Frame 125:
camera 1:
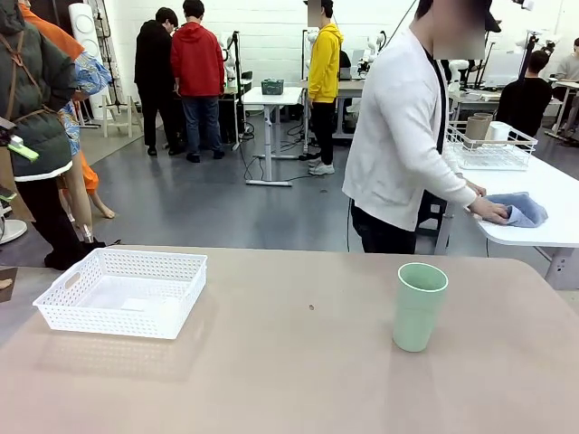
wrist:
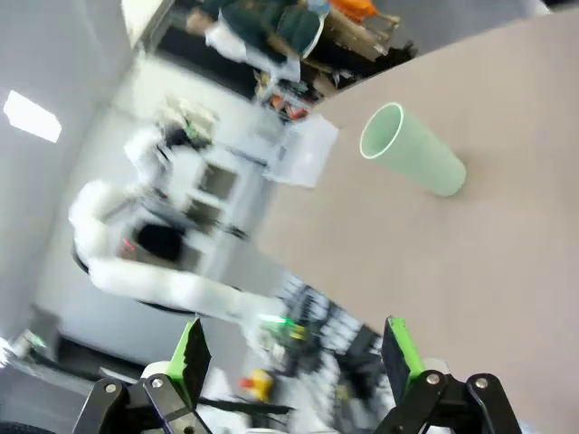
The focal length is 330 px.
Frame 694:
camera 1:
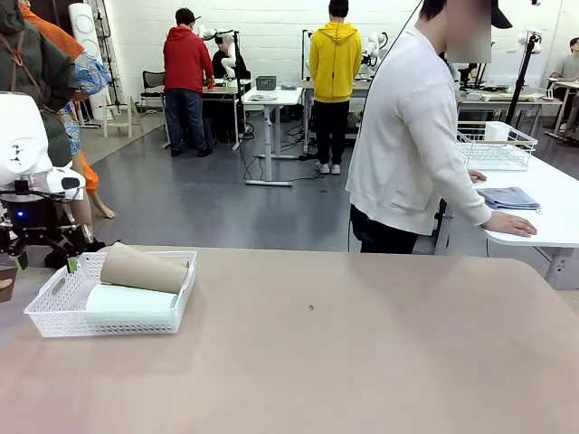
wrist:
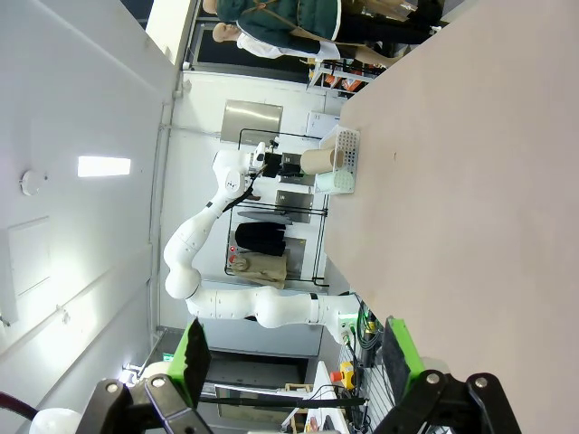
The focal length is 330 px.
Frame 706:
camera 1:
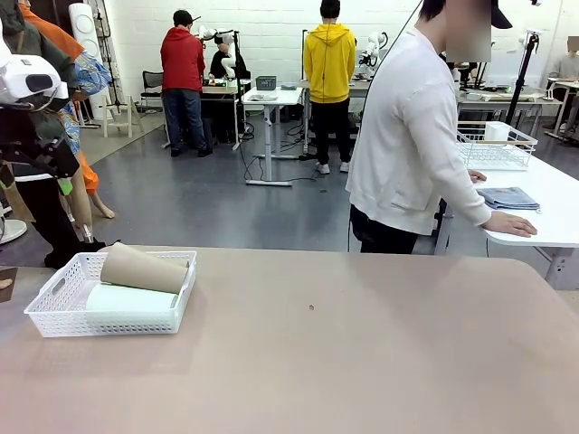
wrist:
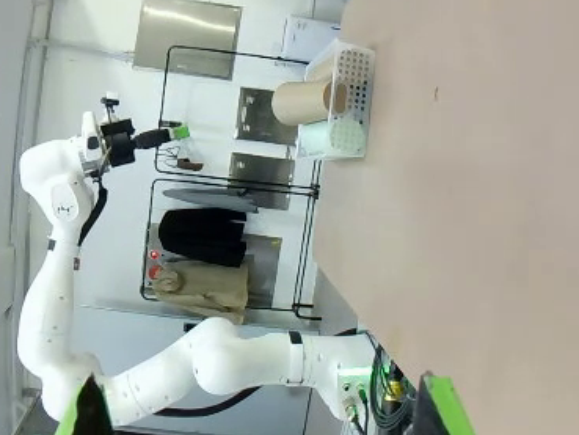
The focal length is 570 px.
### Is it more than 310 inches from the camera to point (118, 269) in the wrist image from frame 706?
no

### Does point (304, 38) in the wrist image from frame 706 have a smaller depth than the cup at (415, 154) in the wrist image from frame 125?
no

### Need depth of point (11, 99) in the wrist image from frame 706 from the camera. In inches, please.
~136.6 inches

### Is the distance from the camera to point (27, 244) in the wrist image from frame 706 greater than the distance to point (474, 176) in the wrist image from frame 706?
yes

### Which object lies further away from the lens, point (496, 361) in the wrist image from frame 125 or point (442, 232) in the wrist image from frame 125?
point (442, 232) in the wrist image from frame 125

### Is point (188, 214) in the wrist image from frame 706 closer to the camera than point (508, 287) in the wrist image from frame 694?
no

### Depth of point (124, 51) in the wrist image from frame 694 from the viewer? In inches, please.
~90.2 inches

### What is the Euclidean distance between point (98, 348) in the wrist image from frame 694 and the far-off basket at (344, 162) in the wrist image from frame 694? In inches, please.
~117.9 inches

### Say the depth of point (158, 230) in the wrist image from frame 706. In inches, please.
~161.5 inches

